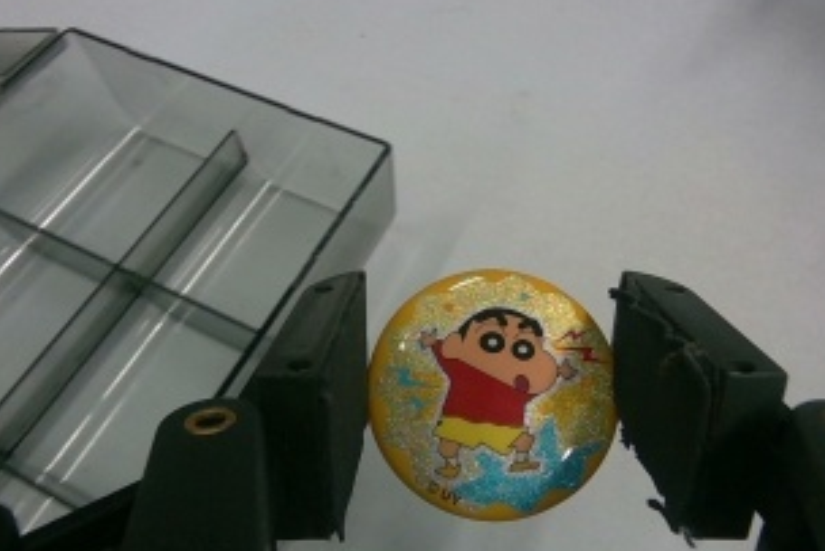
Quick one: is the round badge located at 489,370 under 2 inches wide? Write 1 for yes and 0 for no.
1
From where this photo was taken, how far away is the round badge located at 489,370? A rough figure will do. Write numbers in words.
Four inches
